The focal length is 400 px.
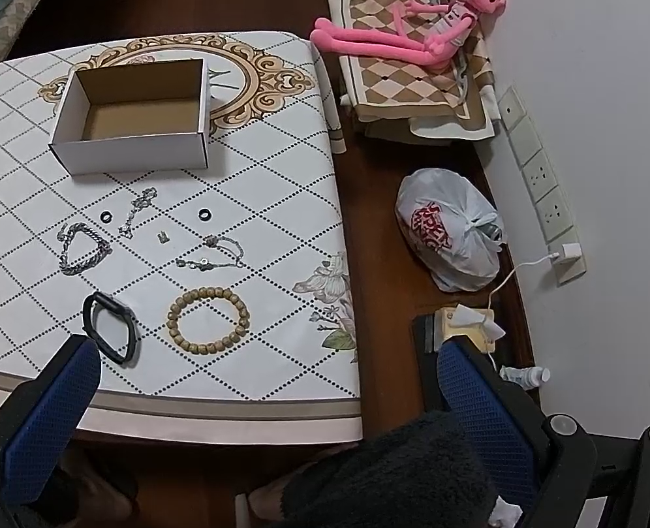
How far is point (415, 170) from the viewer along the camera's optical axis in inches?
40.40

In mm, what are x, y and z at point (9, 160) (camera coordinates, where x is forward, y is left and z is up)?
(403, 418, 130)

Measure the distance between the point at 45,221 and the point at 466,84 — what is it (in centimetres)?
90.9

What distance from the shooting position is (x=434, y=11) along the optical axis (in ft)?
2.78

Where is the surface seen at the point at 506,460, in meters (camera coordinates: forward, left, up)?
(0.077, -0.042, -0.045)

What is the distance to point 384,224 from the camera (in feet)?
3.15

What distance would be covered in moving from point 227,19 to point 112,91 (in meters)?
0.93

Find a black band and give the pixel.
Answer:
[111, 326]

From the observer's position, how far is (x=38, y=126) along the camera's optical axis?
42.7 cm

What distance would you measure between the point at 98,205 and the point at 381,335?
0.64 m

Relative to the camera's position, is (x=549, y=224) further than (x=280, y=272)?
Yes

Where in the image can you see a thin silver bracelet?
[217, 254]

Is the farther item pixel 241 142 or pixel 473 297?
pixel 473 297

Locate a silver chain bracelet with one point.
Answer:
(85,248)

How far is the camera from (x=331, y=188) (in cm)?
46.5

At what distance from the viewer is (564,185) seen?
0.69 m

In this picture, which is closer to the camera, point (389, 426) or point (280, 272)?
point (280, 272)

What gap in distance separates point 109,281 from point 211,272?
0.371 feet

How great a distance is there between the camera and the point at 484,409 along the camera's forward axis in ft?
0.29

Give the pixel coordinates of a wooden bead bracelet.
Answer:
(209, 321)

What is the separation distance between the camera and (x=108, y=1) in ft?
3.63

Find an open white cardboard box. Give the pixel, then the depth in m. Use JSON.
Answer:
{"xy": [136, 158], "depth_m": 0.409}
